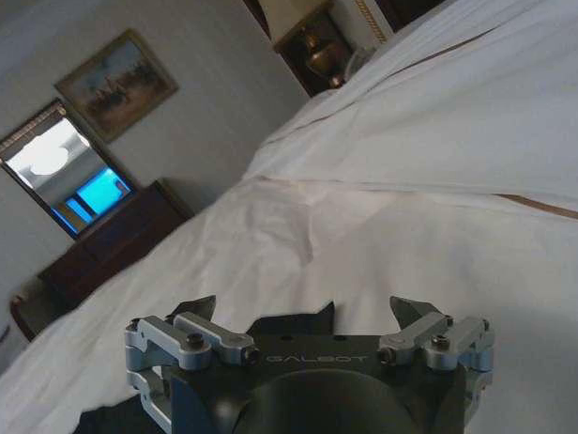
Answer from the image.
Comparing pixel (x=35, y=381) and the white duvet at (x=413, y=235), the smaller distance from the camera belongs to the white duvet at (x=413, y=235).
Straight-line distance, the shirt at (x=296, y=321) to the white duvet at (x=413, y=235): 12.5 centimetres.
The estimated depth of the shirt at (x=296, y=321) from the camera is 30.2 centimetres.
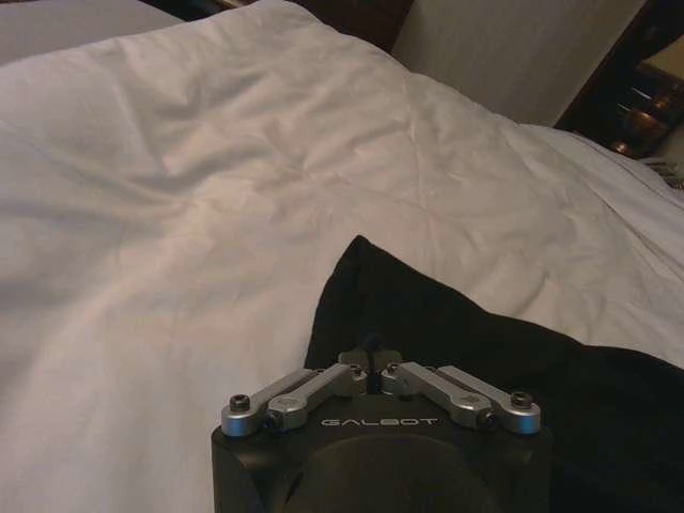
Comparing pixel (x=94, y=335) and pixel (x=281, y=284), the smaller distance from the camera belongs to pixel (x=94, y=335).
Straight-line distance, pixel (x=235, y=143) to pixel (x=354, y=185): 15.1 centimetres.
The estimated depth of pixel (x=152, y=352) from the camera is 25.3 centimetres.
